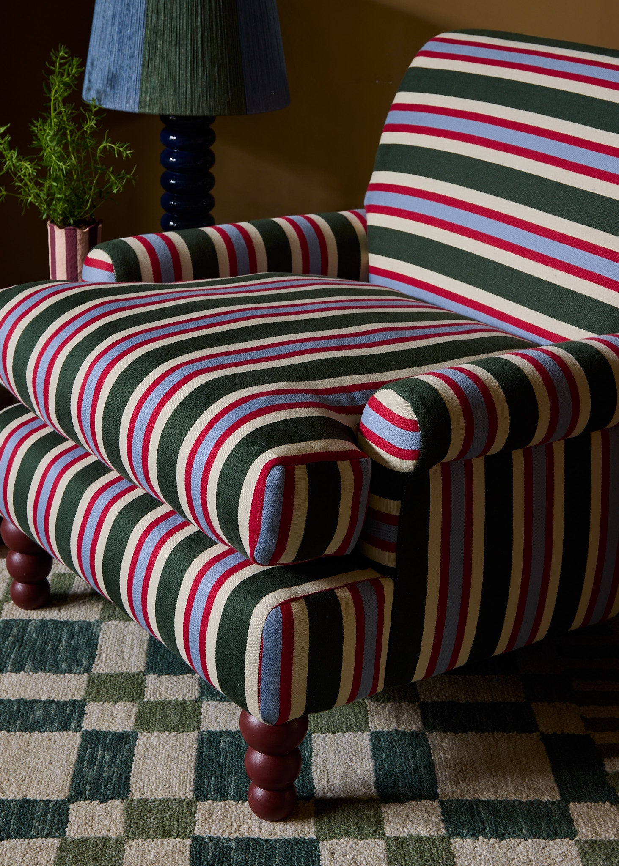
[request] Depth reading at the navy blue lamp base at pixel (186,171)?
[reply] 3.42 m.
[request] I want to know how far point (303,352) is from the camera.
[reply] 2.54 m.
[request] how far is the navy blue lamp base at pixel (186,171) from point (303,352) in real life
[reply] 1.04 m.
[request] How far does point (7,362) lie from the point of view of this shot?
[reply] 2.68 m.
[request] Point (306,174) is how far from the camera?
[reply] 4.08 m.
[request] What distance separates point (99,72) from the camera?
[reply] 3.26 m.
